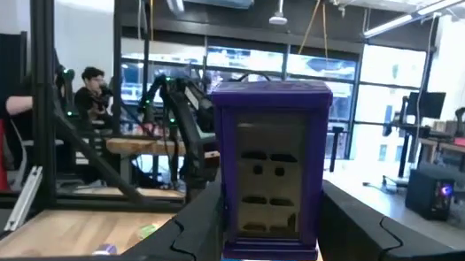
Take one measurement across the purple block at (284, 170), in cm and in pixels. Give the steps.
Physical size ~ 3.3 cm
Opposite edges: (220, 170), (322, 170)
Apparent size = 322 - 220 = 102 px
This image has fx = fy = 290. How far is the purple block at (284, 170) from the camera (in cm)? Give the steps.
Distance = focal length * physical size / apparent size = 290 * 3.3 / 102 = 9.4 cm
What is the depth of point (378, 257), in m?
0.060
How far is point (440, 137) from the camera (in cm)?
338.6
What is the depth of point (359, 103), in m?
4.451
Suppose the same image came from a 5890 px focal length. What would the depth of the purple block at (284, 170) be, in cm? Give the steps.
Distance = focal length * physical size / apparent size = 5890 * 3.3 / 102 = 190.6 cm
